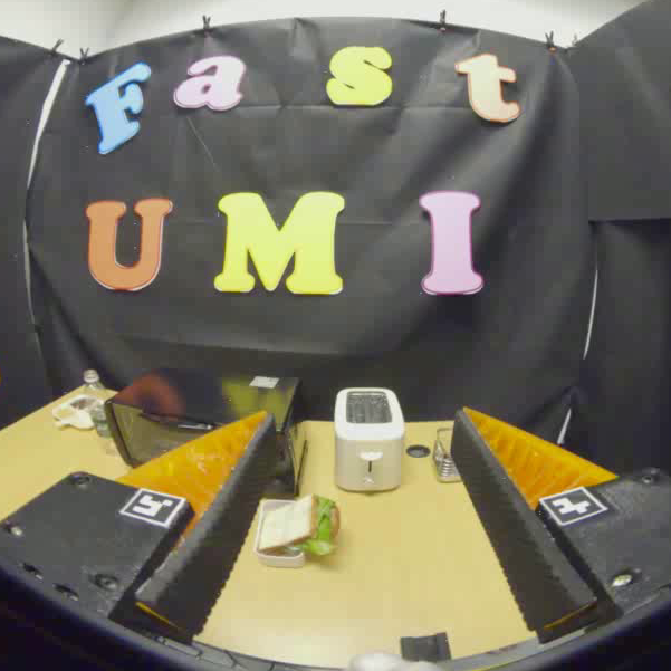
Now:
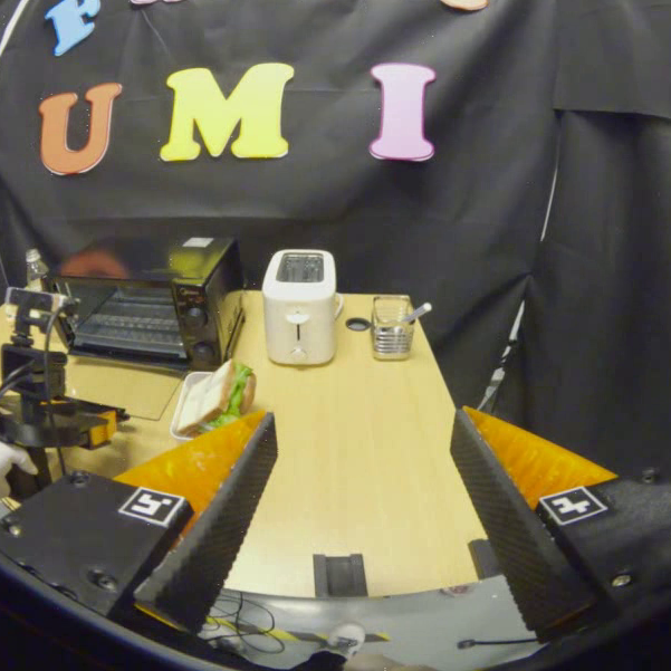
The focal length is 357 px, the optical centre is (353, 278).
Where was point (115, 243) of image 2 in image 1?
[175, 376]
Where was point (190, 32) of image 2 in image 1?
[239, 149]
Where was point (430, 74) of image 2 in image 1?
[475, 201]
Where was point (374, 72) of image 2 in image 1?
[423, 202]
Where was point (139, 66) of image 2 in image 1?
[188, 181]
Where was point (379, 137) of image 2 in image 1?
[430, 272]
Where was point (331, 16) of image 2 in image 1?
[375, 137]
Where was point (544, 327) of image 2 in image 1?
[592, 431]
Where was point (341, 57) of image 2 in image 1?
[389, 185]
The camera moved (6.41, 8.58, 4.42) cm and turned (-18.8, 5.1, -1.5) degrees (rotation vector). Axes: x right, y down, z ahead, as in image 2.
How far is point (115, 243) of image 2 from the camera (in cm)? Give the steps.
Match in image 1: (175, 376)
Lens distortion: too large to triangulate
Depth ≈ 69.1 cm
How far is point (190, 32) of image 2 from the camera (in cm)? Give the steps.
Match in image 1: (239, 149)
Lens distortion: too large to triangulate
Depth ≈ 69.6 cm
